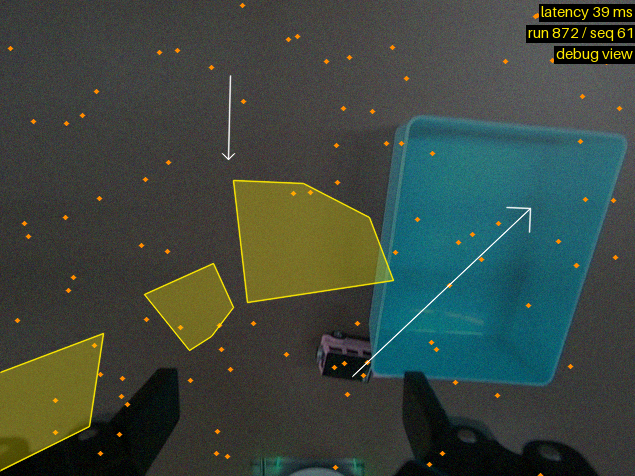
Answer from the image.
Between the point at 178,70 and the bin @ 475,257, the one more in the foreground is the point at 178,70.
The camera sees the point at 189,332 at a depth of 23.0 in.
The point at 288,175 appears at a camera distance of 20.1 in.
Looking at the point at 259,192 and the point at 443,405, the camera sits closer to the point at 259,192.
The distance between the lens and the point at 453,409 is 24.8 in.
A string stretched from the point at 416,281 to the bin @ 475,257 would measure 3.6 in.
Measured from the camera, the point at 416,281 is 22.1 in away.
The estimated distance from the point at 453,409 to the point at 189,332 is 17.5 in.
